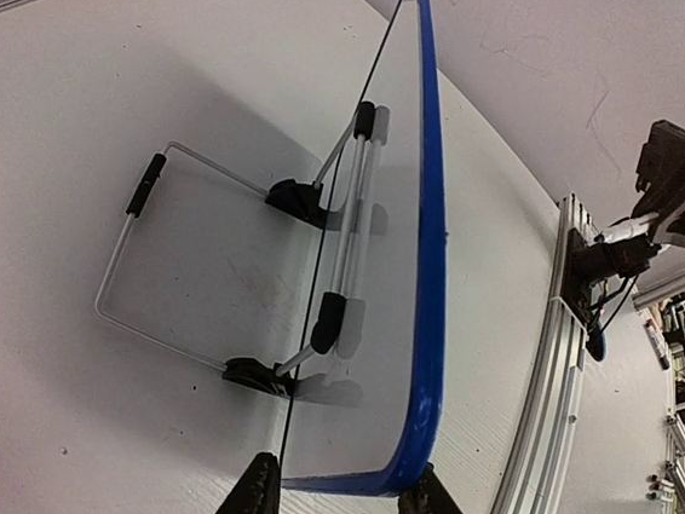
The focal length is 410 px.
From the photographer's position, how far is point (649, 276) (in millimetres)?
751

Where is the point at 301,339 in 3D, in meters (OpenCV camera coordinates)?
(-0.031, 0.063, 0.310)

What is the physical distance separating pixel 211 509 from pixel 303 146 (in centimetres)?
33.2

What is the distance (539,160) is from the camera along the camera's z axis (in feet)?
2.406

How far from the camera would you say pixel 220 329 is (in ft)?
0.923

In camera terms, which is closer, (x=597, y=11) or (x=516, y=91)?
(x=597, y=11)

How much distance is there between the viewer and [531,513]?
13.82 inches

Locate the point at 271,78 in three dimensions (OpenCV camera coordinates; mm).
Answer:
(-79, -200, 428)

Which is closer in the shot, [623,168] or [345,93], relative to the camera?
[345,93]

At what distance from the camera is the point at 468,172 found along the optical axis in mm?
573

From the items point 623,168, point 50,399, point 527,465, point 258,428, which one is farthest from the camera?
point 623,168

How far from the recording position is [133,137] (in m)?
0.304

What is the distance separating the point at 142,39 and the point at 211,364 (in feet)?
1.085

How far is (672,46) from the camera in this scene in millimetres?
474

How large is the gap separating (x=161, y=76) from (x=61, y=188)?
15.7cm

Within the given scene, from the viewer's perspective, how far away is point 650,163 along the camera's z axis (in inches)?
9.58

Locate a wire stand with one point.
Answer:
(124,265)

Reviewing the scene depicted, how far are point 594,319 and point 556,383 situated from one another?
0.630ft
